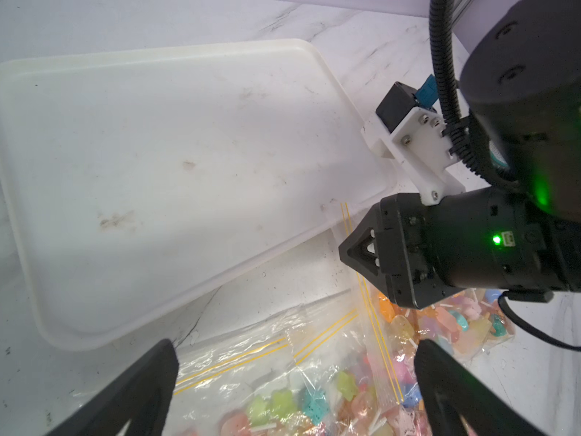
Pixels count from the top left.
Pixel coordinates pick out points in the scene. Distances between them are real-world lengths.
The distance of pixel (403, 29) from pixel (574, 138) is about 59.0 centimeters.
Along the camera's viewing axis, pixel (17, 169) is 21.4 centimeters out.
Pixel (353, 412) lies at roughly 20.7 centimeters from the camera.
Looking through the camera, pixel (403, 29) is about 51.3 centimeters away.
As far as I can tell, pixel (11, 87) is 23.9 centimeters from the camera.
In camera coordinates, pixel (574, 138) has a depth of 7.2 centimeters.
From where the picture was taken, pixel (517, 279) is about 12.4 centimeters away.
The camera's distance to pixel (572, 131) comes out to 7.1 centimeters.
